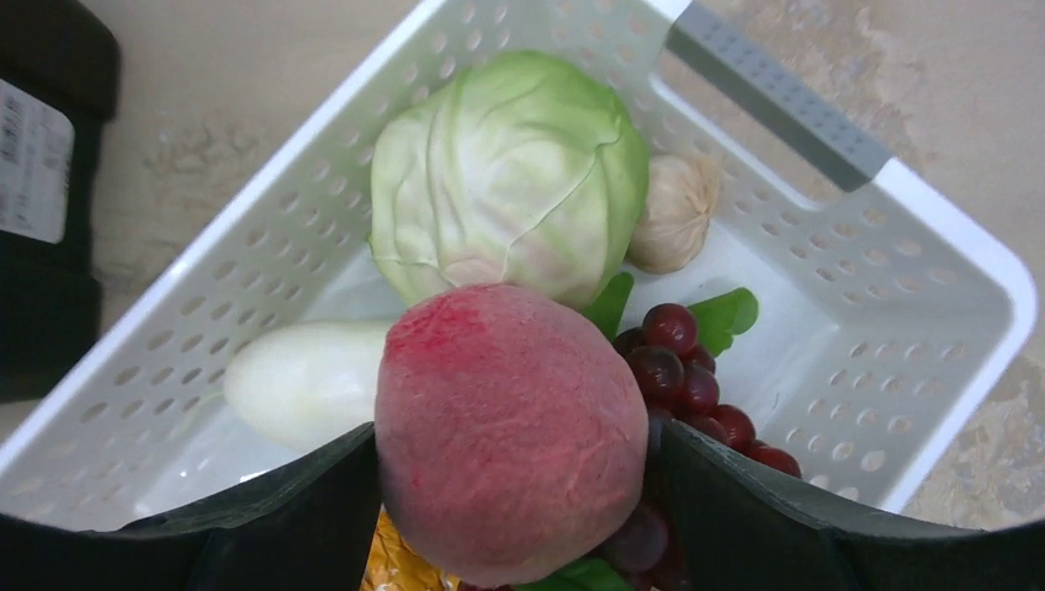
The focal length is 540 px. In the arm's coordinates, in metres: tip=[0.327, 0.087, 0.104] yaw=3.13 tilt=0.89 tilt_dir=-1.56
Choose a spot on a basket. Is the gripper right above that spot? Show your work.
Basket: at (862, 369)
Spot straight below the gripper: (523, 433)
Error right in the image ≈ 0.131 m
Error up in the image ≈ 0.018 m
Image right, in the arm's axes = (cos(yaw), sin(yaw)) = (cos(3.13), sin(3.13)) = (-1.000, 0.012)
Image up, in the arm's axes = (-sin(yaw), cos(yaw)) = (-0.012, -1.000)
Move = error right × image right + error up × image up = 0.131 × (-1.000, 0.012) + 0.018 × (-0.012, -1.000) = (-0.131, -0.016) m
Goal = tip + move = (0.327, 0.087) + (-0.131, -0.016) = (0.196, 0.071) m
Distance to move = √((-0.131)² + (-0.016)²) = 0.132 m
Lined up (within 0.02 m)? 0.132 ≥ 0.02, so no
